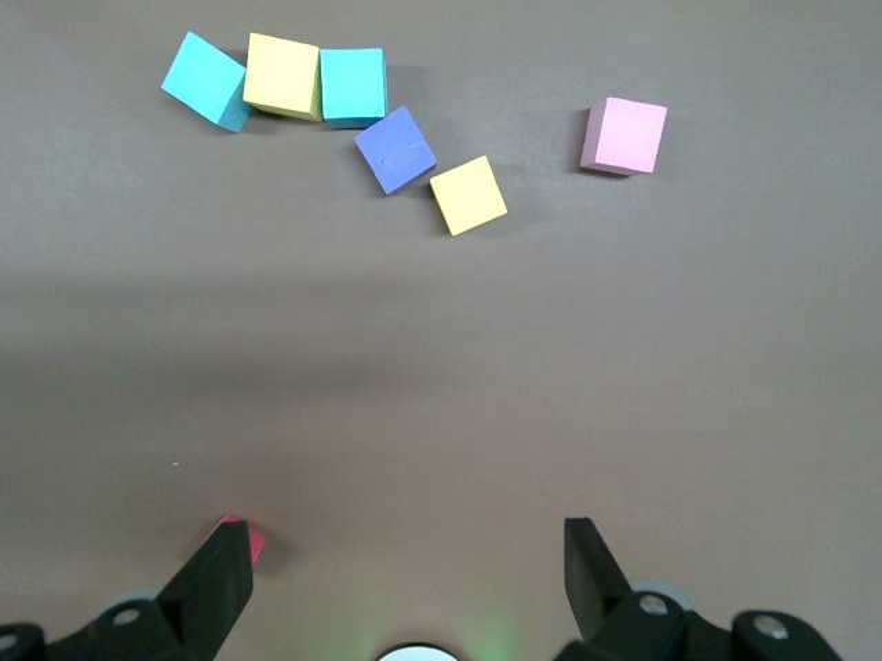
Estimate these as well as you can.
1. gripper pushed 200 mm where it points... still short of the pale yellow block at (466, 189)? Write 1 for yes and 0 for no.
1
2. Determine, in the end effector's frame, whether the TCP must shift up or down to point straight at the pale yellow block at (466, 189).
Move the gripper up.
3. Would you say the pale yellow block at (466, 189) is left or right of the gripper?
It's right for the pale yellow block at (466, 189).
